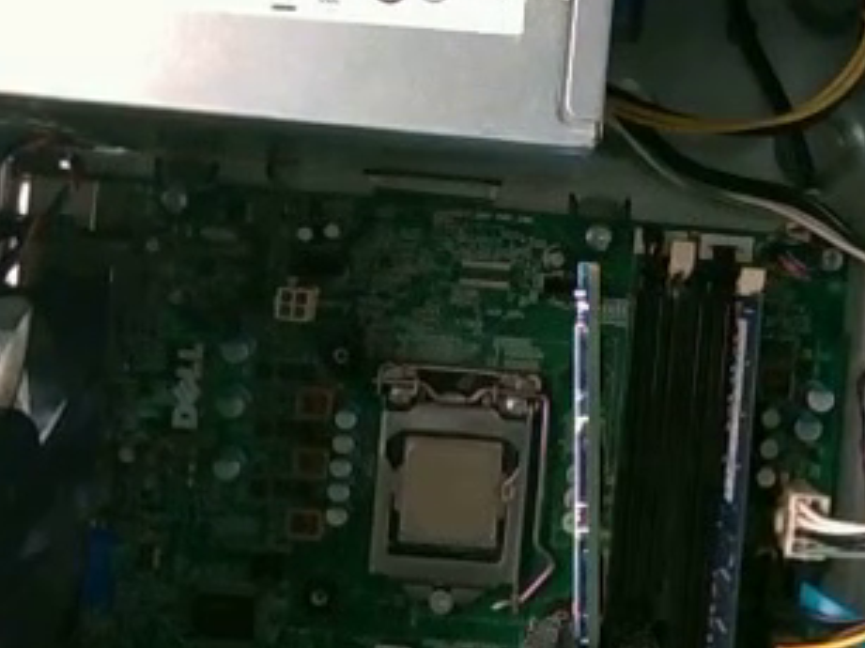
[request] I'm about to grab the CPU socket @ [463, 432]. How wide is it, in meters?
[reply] 0.046 m
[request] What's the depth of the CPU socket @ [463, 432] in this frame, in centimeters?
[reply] 34.0 cm
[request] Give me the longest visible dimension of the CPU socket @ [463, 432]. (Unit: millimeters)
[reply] 66 mm
